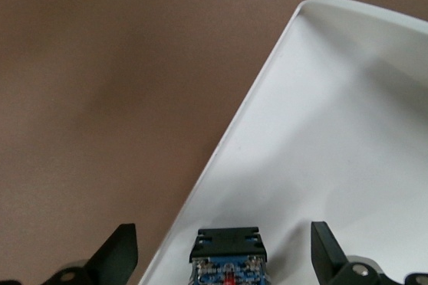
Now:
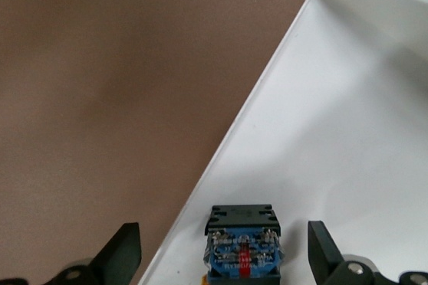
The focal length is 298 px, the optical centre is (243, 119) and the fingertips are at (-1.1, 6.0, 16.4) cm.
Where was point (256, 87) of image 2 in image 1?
[243, 104]
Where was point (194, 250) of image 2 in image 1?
[180, 275]
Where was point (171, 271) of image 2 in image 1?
out of view
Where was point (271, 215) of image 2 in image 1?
[257, 241]
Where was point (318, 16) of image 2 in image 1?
[303, 34]
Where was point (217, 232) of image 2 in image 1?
[202, 261]
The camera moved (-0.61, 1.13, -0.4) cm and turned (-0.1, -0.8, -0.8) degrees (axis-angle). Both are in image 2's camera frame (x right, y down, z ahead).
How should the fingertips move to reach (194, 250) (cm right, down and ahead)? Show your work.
In image 1: (180, 275)
Lens distortion: small
Corrected for the turn = (180, 275) rotated by (0.1, 0.8, 0.8) degrees = (182, 273)
Parallax in y = 273 - 250 = 23 px
Pixels from centre = 273 - 119 = 154 px
Depth = (focal length × move down - pixels from centre × move ahead) / parallax = (298 × 1.13 - 154 × (-0.4)) / 23 = (336.74 - (-61.6)) / 23 = 398.34 / 23 = 17.3 cm
Right of the camera = (x - centre x) × depth / focal length = (194 - 243) × 17.3 / 298 = -2.8 cm
Down from the camera = (y - centre y) × depth / focal length = (250 - 119) × 17.3 / 298 = 7.6 cm
Offset = (right, down, depth) - fingertips = (-2.8, 7.6, 17.3) - (-1.1, 6.0, 16.4) = (-1.7, 1.6, 0.9) cm
Between the fingers? maybe
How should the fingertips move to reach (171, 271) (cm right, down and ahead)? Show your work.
In image 1: out of view, so can't triangulate
Depth ≈ 16.8 cm
Right of the camera = (x - centre x) × depth / focal length = (171 - 243) × 16.8 / 298 = -4.1 cm
Down from the camera = (y - centre y) × depth / focal length = (271 - 119) × 16.8 / 298 = 8.6 cm
Offset = (right, down, depth) - fingertips = (-4.1, 8.6, 16.8) - (-1.1, 6.0, 16.4) = (-3.0, 2.6, 0.4) cm
Between the fingers? no
